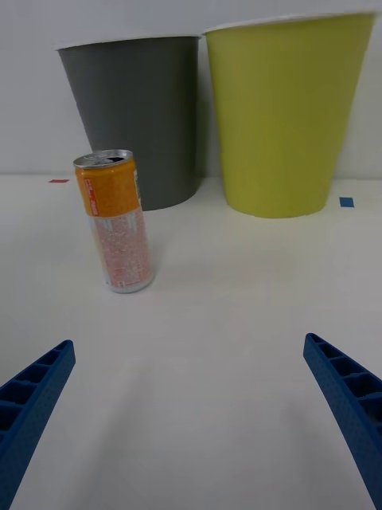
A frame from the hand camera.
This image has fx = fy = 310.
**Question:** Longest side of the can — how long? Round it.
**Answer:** ~14 centimeters

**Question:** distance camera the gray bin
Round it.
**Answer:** ~42 centimeters

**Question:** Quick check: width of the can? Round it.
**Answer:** ~5 centimeters

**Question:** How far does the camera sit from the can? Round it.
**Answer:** ~28 centimeters

